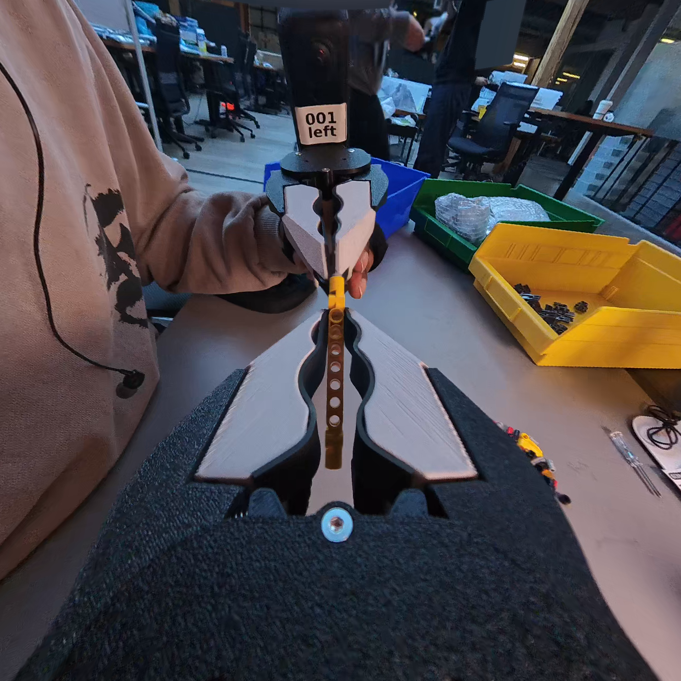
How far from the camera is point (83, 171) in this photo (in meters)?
0.204

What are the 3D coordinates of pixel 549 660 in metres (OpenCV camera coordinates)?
(0.028, 0.042, 0.038)

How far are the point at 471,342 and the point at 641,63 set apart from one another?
6.863 meters

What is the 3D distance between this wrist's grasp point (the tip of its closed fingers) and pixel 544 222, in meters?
0.507

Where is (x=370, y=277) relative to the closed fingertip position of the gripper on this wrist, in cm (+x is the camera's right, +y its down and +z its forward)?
(4.8, -8.7, 30.8)

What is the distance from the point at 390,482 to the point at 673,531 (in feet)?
1.083

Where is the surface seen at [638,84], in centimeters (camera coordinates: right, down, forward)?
(426.6, -367.2, 409.4)

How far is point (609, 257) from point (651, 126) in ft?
18.944

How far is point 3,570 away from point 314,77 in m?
0.348

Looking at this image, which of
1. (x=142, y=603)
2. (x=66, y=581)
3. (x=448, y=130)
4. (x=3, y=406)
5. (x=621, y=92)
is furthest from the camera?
(x=621, y=92)

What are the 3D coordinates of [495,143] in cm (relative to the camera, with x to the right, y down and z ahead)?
(166.7, -212.6, 307.7)

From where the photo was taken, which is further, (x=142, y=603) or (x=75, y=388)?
(x=75, y=388)

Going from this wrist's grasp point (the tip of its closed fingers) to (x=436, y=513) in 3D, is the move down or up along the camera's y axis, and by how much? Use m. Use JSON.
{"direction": "down", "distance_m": 0.051}

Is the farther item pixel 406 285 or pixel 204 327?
pixel 406 285

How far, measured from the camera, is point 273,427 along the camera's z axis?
0.245 feet

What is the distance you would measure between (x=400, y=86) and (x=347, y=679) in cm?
308.5

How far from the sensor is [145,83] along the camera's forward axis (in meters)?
2.195

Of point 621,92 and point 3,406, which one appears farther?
point 621,92

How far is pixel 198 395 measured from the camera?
0.261m

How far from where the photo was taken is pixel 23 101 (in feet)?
0.505

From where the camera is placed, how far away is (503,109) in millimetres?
3094

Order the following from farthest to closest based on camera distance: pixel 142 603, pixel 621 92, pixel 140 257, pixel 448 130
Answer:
1. pixel 621 92
2. pixel 448 130
3. pixel 140 257
4. pixel 142 603

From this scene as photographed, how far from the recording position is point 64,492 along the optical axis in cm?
17.4

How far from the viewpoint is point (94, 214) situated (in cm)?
20.8

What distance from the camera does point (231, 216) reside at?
312mm

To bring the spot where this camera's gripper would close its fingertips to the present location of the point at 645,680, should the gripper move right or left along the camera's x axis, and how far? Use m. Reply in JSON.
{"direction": "right", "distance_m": 0.042}

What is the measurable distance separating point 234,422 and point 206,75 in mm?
5112
